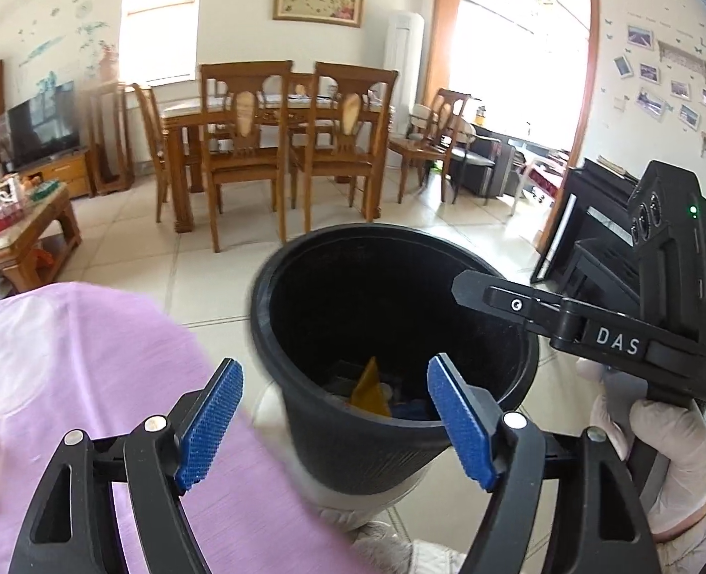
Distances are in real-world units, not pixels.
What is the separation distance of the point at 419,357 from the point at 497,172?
2.866m

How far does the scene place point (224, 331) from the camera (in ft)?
3.755

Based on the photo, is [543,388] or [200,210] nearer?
[543,388]

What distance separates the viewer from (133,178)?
2.393m

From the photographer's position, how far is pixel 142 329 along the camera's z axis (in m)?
0.213

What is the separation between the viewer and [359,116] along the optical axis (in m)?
1.435

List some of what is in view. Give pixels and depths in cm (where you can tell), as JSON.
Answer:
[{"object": "lilac cloth", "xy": [67, 359]}, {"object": "dark piano", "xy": [588, 228], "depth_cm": 140.0}, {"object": "black trash bin", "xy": [342, 309], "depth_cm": 41.4}, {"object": "cluttered coffee table", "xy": [17, 228]}, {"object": "television", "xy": [39, 131]}, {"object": "pale glove", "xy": [691, 467]}]

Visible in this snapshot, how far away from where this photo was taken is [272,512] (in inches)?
5.28

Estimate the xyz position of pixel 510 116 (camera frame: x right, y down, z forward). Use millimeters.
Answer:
(2134, -2240, 3273)

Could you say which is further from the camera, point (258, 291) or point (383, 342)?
point (383, 342)

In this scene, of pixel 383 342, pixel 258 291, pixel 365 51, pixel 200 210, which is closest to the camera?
pixel 258 291

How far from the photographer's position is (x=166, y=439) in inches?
2.48

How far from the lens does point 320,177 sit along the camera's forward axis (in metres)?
2.666

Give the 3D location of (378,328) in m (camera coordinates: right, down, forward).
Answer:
(0.038, 0.061, 0.452)

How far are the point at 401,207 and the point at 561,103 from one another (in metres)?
3.089

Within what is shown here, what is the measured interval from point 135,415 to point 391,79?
160.9 cm

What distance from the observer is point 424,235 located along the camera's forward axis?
0.390 meters

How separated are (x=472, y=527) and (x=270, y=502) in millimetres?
851
